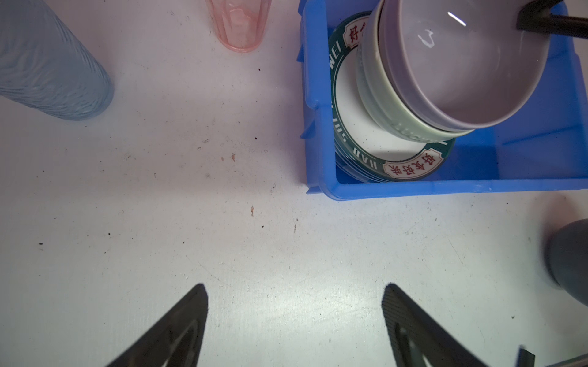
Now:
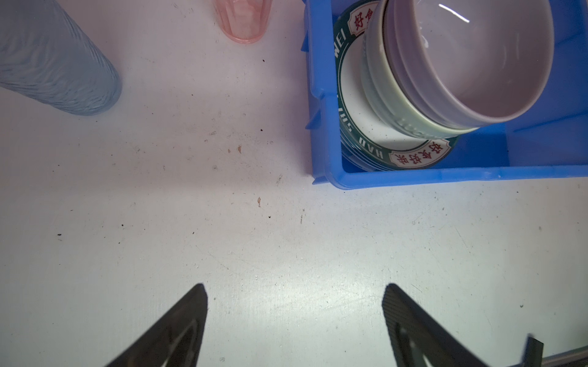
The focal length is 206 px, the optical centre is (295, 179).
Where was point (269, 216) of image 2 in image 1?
[262, 226]
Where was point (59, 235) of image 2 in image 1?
[40, 244]
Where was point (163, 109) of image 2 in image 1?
[156, 115]
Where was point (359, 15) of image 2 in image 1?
[354, 28]
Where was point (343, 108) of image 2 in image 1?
[337, 119]
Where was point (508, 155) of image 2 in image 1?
[498, 168]
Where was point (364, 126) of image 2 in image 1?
[358, 137]
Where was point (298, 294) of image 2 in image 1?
[291, 306]
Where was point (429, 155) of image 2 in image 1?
[422, 166]
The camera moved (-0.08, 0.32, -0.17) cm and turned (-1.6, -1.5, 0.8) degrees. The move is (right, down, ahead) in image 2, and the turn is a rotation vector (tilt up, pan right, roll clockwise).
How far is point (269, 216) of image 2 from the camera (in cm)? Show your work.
Match in image 1: (262, 226)
Lens distortion: small
With the camera's turn undone = (262, 226) rotated by (1.6, 1.5, -0.8) degrees = (268, 220)
Disparity in y = 220 − 216 = 4 px, too small to triangulate
Depth ≈ 25.0 cm
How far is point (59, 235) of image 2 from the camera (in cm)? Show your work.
Match in image 1: (40, 244)
Lens distortion: small
With the camera's turn undone = (40, 244) rotated by (1.6, 1.5, -0.8) degrees = (56, 239)
Disparity in y = 239 − 235 = 4 px, too small to triangulate
Depth ≈ 20.5 cm
